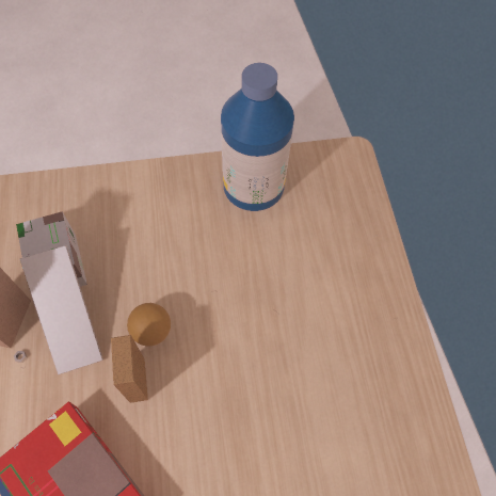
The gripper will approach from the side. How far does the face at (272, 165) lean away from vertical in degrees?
0
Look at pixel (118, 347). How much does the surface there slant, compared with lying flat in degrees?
0
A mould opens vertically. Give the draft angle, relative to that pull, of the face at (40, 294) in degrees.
59
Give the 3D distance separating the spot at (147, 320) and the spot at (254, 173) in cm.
17
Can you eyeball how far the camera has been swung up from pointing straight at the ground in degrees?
27
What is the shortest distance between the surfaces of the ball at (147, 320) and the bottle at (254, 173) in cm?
14
